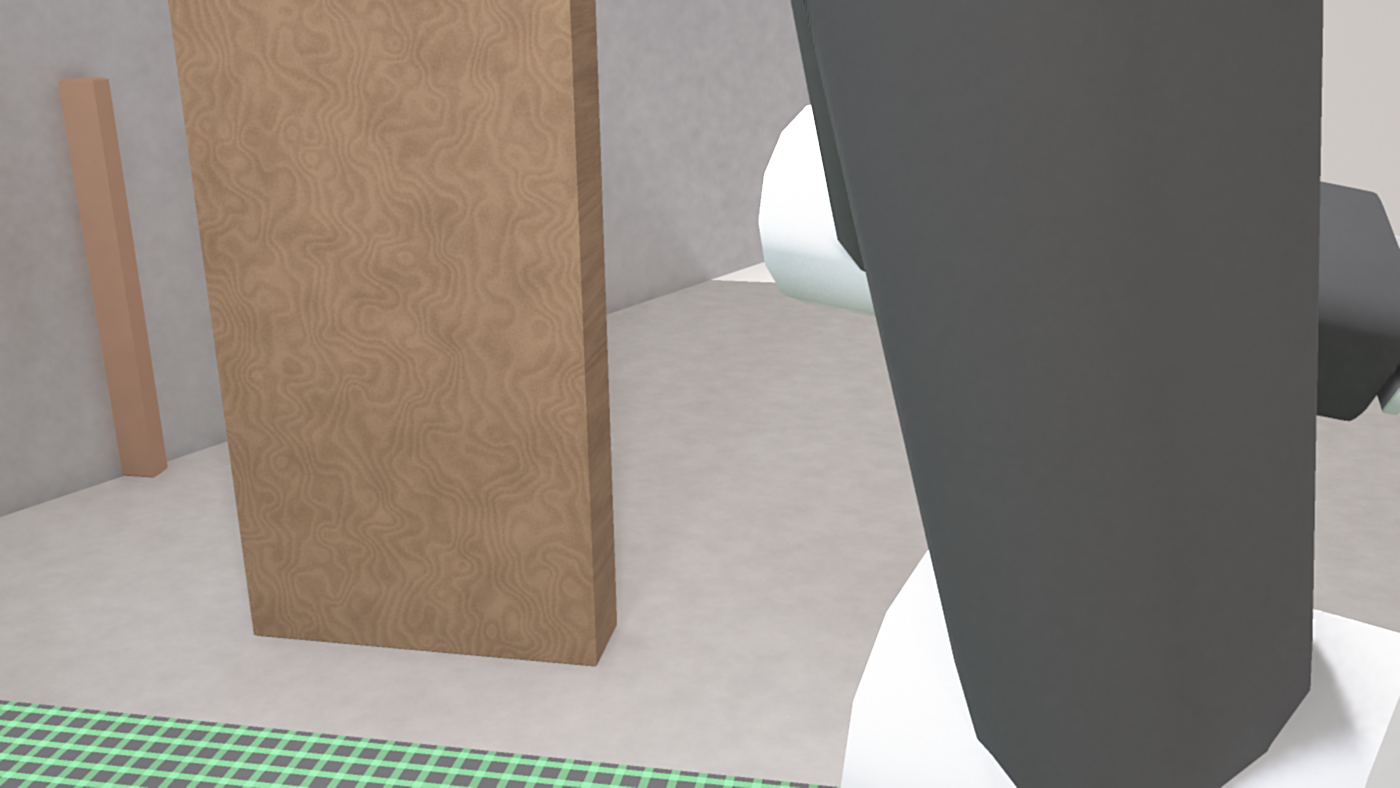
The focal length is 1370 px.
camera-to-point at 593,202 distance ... 1.99 metres
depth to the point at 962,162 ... 0.15 metres
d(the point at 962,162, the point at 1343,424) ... 3.31 metres
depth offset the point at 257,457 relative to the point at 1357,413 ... 1.64 metres
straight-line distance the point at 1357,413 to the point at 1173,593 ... 0.36 metres
